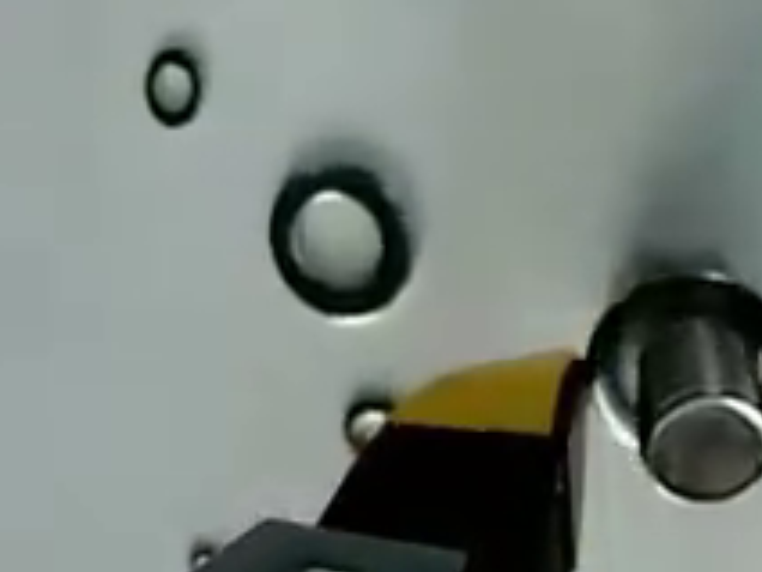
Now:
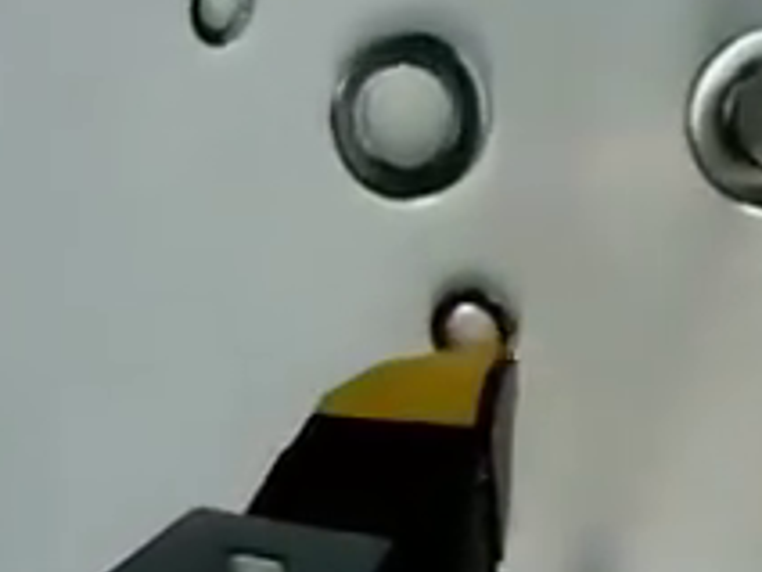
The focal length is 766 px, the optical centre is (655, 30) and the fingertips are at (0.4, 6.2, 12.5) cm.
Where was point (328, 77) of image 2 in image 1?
[269, 187]
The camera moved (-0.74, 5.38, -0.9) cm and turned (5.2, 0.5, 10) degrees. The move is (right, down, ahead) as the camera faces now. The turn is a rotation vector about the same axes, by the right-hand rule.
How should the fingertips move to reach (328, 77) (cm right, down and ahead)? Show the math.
In image 1: (269, 187)
Lens distortion: too large to triangulate
Estimated depth ≈ 16.0 cm
Right of the camera ≈ -7.3 cm
Down from the camera ≈ 1.0 cm
Offset = (right, down, depth) - fingertips = (-7.3, 1.0, 16.0) - (0.4, 6.2, 12.5) = (-7.7, -5.2, 3.5) cm
Between the fingers? no
